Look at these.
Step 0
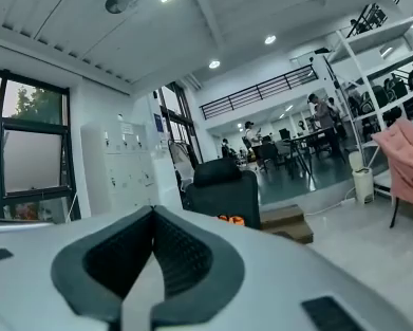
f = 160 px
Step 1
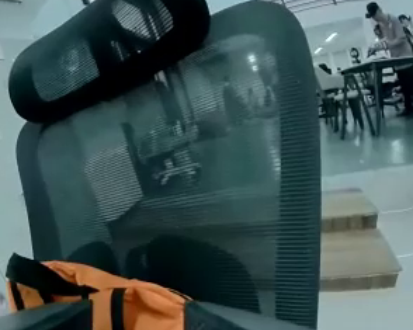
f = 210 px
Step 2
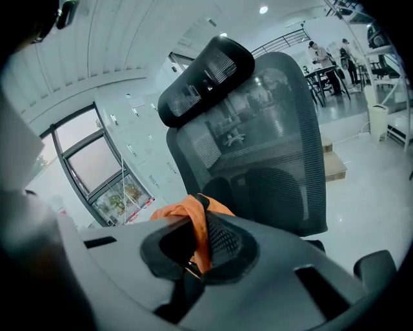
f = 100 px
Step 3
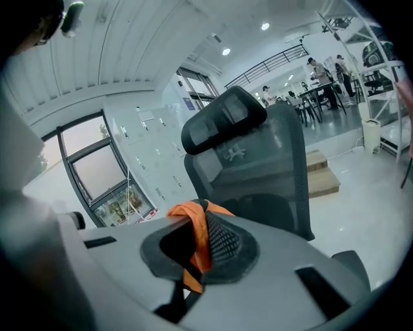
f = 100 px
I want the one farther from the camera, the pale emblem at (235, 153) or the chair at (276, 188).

pale emblem

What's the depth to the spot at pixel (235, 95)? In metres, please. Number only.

0.28

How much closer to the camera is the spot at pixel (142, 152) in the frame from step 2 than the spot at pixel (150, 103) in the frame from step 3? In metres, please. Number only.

0.72

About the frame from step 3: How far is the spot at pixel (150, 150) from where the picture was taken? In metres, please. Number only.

1.18

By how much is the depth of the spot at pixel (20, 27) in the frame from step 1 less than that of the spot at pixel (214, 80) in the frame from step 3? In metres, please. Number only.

3.01

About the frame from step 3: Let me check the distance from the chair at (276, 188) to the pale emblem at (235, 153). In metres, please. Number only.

0.20

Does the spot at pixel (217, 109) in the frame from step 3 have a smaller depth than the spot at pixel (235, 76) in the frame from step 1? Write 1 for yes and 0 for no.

0

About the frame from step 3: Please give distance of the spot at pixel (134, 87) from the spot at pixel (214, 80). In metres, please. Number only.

4.66

